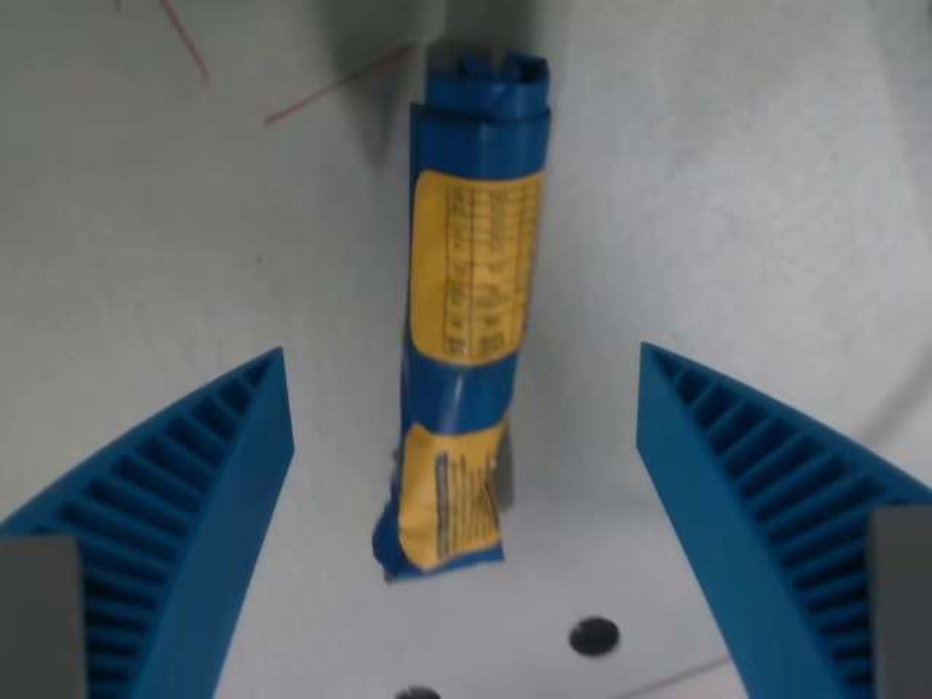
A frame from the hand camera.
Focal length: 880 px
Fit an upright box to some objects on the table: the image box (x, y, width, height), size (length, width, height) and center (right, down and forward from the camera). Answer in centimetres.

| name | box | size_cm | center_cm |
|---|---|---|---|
| blue and yellow wrapper | [373, 52, 177, 525] | [14.7, 3.7, 3.8] | [-0.3, -0.4, 24.5] |

